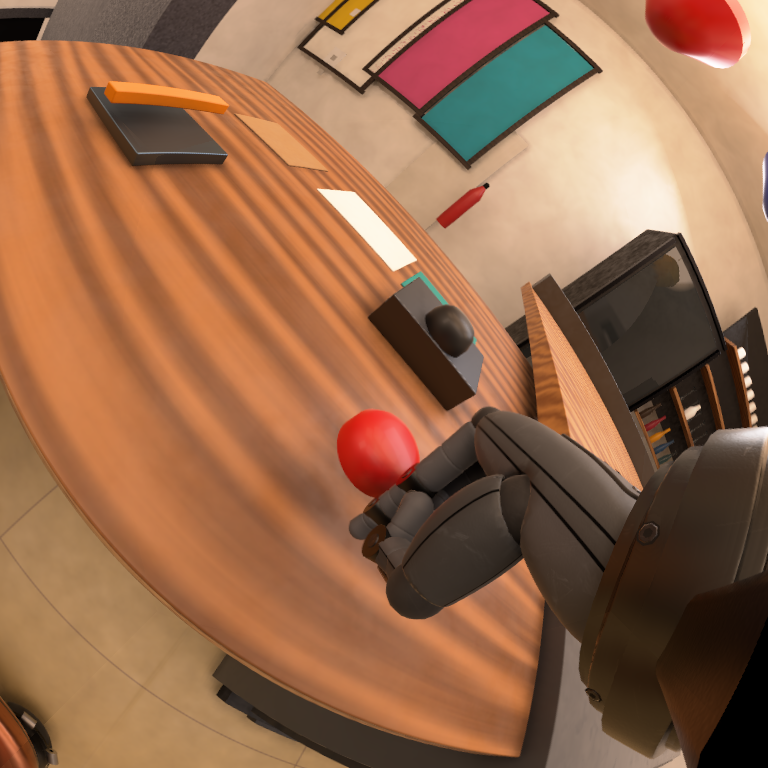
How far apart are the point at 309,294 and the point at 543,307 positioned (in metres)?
1.119

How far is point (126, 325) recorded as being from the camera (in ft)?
0.486

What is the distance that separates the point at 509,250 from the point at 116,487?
3.089 m

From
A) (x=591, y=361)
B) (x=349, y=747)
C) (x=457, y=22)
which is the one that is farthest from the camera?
(x=457, y=22)

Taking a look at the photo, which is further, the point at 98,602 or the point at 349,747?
the point at 98,602

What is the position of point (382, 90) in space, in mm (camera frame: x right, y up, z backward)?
(-14, 2720, -2280)

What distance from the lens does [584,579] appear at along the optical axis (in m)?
0.046

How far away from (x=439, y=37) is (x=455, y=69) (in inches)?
15.74

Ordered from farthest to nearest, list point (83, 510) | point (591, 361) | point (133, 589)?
point (591, 361) → point (133, 589) → point (83, 510)

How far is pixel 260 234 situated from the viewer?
0.912 ft

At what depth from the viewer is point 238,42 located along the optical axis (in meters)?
1.720

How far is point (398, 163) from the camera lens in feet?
8.567

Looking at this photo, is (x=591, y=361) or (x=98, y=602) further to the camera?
(x=591, y=361)

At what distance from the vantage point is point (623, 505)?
5.2 centimetres

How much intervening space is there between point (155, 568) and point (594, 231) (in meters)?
3.229

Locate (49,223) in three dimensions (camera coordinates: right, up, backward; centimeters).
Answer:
(-21.7, 10.4, -12.1)

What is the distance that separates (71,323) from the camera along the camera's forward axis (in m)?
0.121

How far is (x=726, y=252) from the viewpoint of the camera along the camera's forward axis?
5.833 ft

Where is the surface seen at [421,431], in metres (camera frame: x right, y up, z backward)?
(0.034, -0.043, -0.302)

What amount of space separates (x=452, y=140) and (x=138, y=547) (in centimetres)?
314.6

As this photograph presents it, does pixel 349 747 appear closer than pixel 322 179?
Yes

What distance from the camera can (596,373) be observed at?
129.9 centimetres

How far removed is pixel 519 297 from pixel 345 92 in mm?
2628
